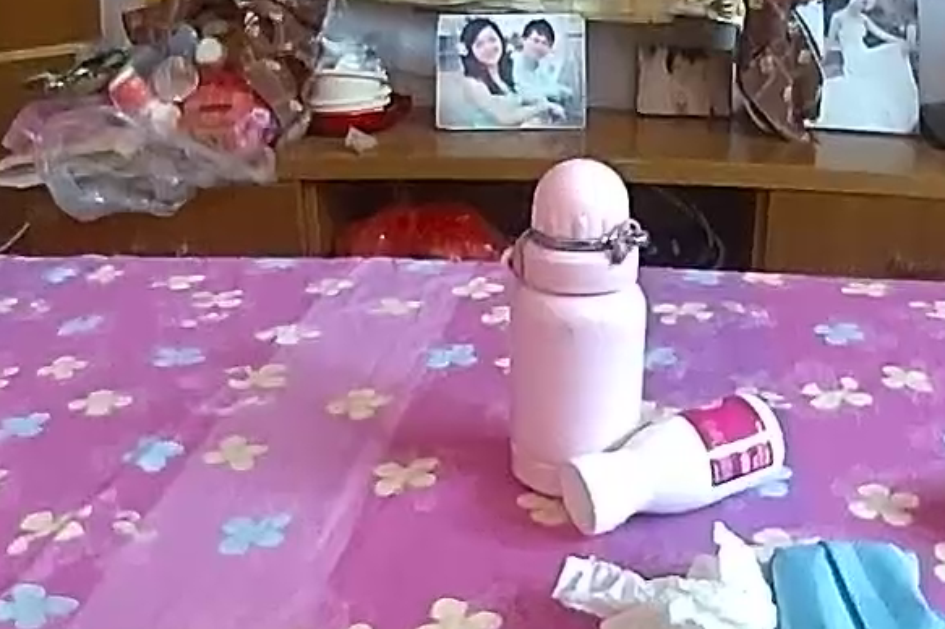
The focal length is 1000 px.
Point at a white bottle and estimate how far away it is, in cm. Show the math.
Position in the image: (684, 461)
Endpoints: (564, 500), (779, 428)
Span in the image = √((779 − 564)² + (500 − 428)²) = 227 px
Physical span ≈ 11.5 cm
Depth = focal length × physical span / span in the image = 1000 × 11.5 / 227 = 50.7 cm
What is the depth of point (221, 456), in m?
0.55
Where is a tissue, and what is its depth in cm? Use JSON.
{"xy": [710, 621], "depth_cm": 37.7}
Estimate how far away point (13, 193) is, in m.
1.80
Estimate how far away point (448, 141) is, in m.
1.56
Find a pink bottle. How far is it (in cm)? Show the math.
Position in the image: (576, 307)
Endpoints: (509, 326), (644, 326)
Span in the image = 644 − 509 = 135 px
Physical span ≈ 6.6 cm
Depth = focal length × physical span / span in the image = 1000 × 6.6 / 135 = 48.9 cm
